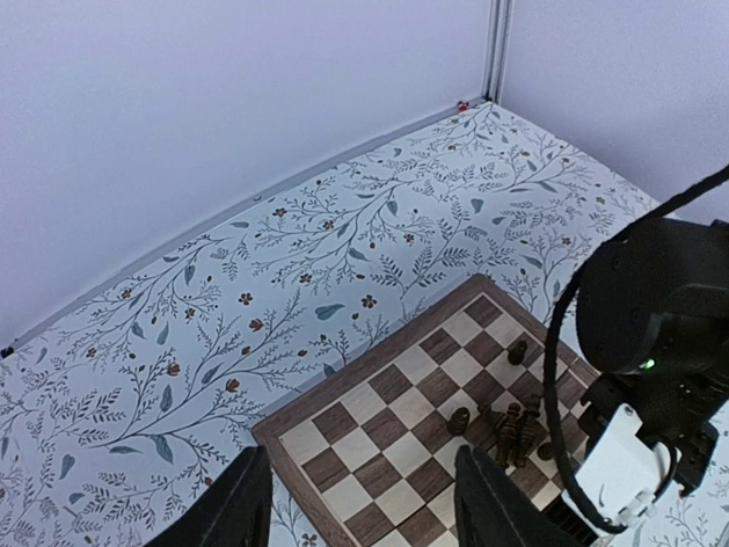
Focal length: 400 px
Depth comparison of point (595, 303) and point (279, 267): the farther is point (279, 267).
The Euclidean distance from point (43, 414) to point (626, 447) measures 56.1 centimeters.
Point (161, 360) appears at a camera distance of 39.4 centimeters.
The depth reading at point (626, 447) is 17.1 centimeters.
